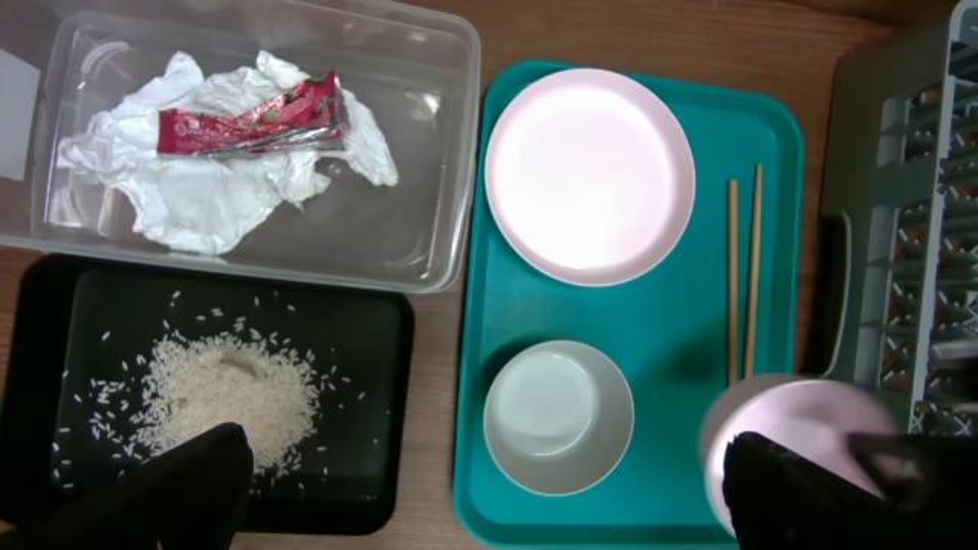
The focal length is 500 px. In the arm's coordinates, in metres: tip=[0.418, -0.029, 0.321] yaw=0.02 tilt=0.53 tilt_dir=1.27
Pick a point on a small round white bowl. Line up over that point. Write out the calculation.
Small round white bowl: pixel (558, 419)
Going straight down, the gripper lands at: (420, 334)
Gap right in the image ≈ 0.119 m
Gap up in the image ≈ -0.074 m
Image right, in the arm's axes = (cos(yaw), sin(yaw)) = (cos(0.02), sin(0.02)) = (1.000, 0.020)
Image up, in the arm's axes = (-sin(yaw), cos(yaw)) = (-0.020, 1.000)
Move = gap right · image right + gap up · image up = 0.119 · (1.000, 0.020) + (-0.074) · (-0.020, 1.000) = (0.120, -0.072) m
Goal = tip + move = (0.418, -0.029) + (0.120, -0.072) = (0.538, -0.101) m
Distance to move = √(0.120² + (-0.072)²) = 0.140 m
Lined up already (within 0.02 m)? 0.140 ≥ 0.02, so no
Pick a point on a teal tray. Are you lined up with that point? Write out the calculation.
Teal tray: pixel (650, 320)
Going straight down, the gripper lands at: (420, 334)
Gap right in the image ≈ 0.204 m
Gap up in the image ≈ 0.012 m
Image right, in the arm's axes = (cos(yaw), sin(yaw)) = (cos(0.02), sin(0.02)) = (1.000, 0.020)
Image up, in the arm's axes = (-sin(yaw), cos(yaw)) = (-0.020, 1.000)
Move = gap right · image right + gap up · image up = 0.204 · (1.000, 0.020) + 0.012 · (-0.020, 1.000) = (0.204, 0.016) m
Goal = tip + move = (0.418, -0.029) + (0.204, 0.016) = (0.622, -0.013) m
Distance to move = √(0.204² + 0.016²) = 0.205 m
Lined up (within 0.02 m)? 0.205 ≥ 0.02, so no
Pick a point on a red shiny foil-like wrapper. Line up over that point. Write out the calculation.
Red shiny foil-like wrapper: pixel (300, 121)
Going straight down, the gripper lands at: (420, 334)
Gap right in the image ≈ -0.092 m
Gap up in the image ≈ 0.159 m
Image right, in the arm's axes = (cos(yaw), sin(yaw)) = (cos(0.02), sin(0.02)) = (1.000, 0.020)
Image up, in the arm's axes = (-sin(yaw), cos(yaw)) = (-0.020, 1.000)
Move = gap right · image right + gap up · image up = -0.092 · (1.000, 0.020) + 0.159 · (-0.020, 1.000) = (-0.095, 0.157) m
Goal = tip + move = (0.418, -0.029) + (-0.095, 0.157) = (0.323, 0.128) m
Distance to move = √((-0.095)² + 0.157²) = 0.184 m
Lined up already (within 0.02 m)? 0.184 ≥ 0.02, so no
